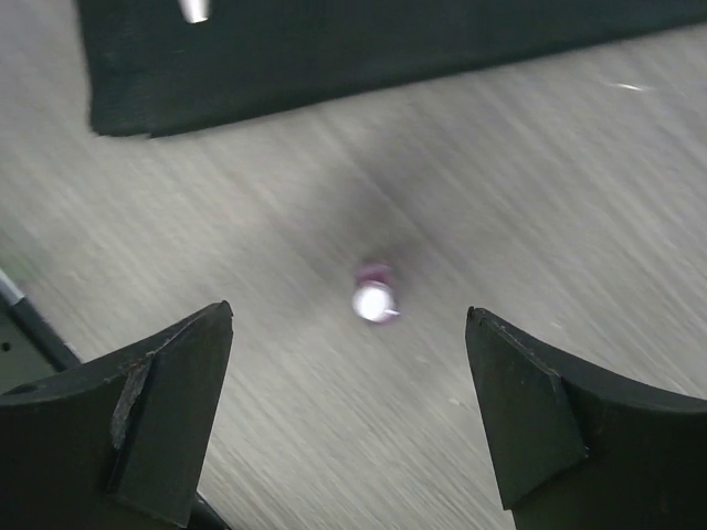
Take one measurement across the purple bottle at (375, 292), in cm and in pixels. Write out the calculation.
Actual size ≈ 1.8 cm
Opposite edges: (354, 296), (392, 290)
Size in pixels = √((392 - 354)² + (296 - 290)²) = 38 px
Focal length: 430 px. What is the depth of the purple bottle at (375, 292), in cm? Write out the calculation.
Depth = focal length · actual size / size in pixels = 430 · 1.8 / 38 = 20.4 cm
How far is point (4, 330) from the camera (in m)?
0.282
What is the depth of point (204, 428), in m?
0.123
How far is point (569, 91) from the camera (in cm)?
25.1
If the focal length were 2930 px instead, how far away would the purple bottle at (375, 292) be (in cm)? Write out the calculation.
Depth = focal length · actual size / size in pixels = 2930 · 1.8 / 38 = 138.8 cm
